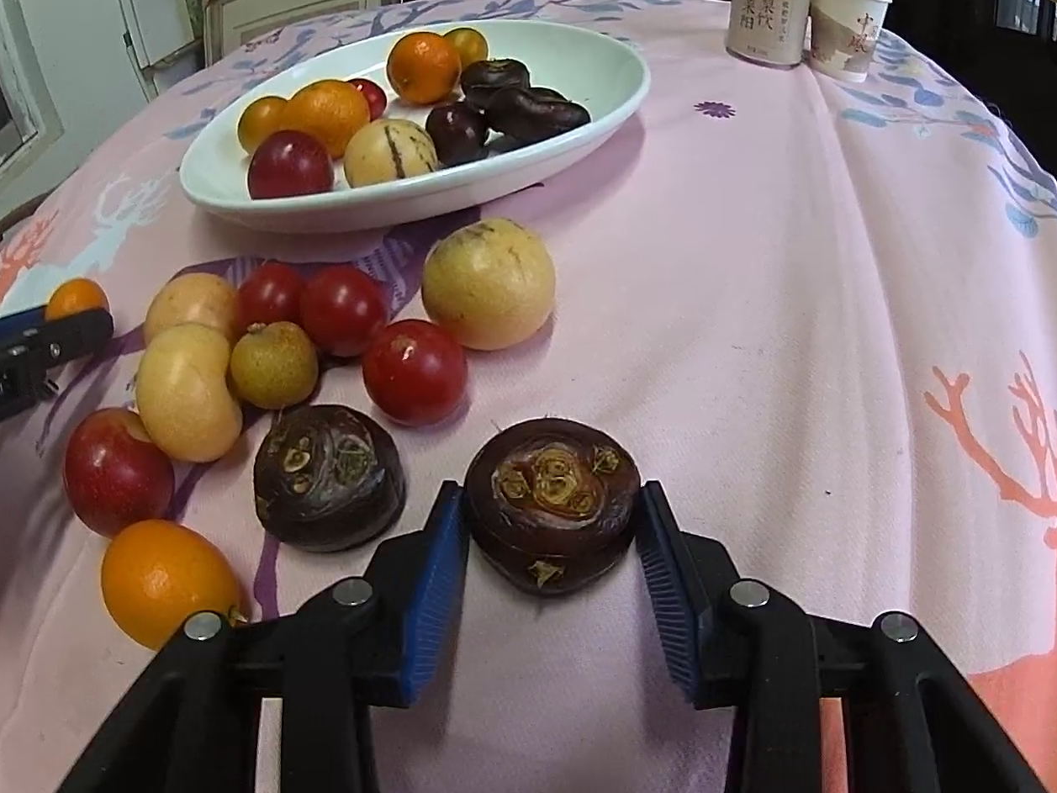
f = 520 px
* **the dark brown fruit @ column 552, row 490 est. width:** 38mm
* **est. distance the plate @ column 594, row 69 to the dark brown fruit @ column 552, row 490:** 260mm
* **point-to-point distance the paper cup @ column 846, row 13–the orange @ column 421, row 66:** 323mm
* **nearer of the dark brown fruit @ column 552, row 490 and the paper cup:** the dark brown fruit
